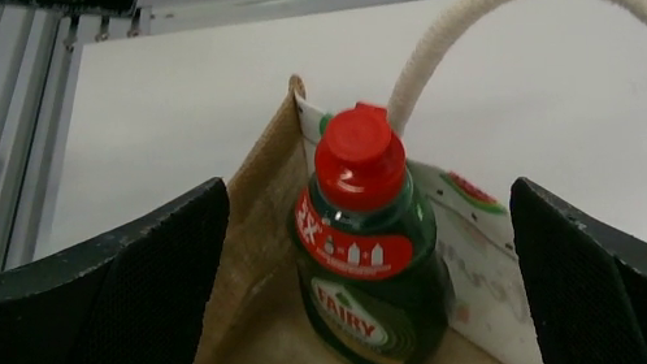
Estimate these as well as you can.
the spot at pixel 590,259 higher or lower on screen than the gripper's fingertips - lower
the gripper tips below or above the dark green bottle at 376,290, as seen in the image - above
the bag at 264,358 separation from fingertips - 208 mm
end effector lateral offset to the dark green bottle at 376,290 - right: 2 mm
